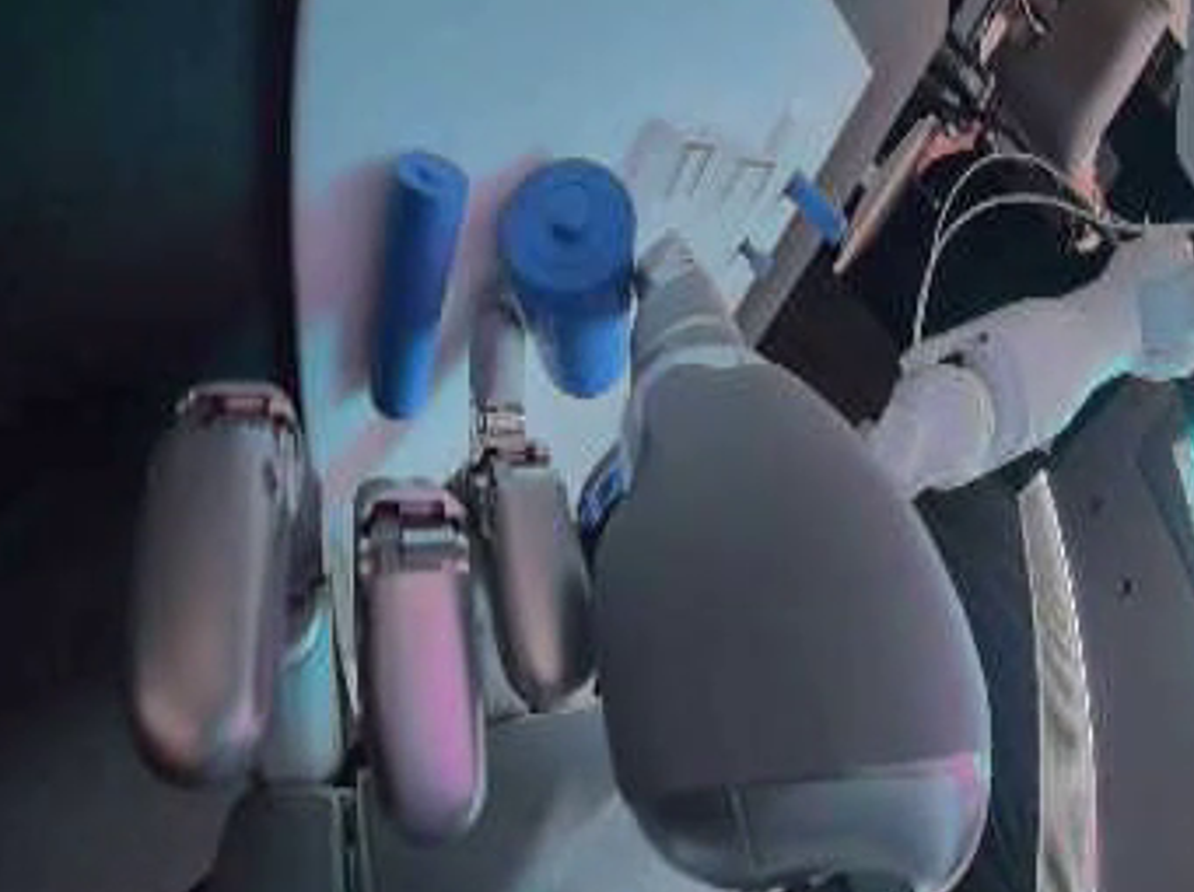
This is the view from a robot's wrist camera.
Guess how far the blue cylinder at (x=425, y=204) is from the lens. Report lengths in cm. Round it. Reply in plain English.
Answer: Relative to the camera, the blue cylinder at (x=425, y=204) sits at a depth of 8 cm.
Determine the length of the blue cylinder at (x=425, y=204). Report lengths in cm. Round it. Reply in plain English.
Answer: The span of the blue cylinder at (x=425, y=204) along its longest direction is 5 cm.
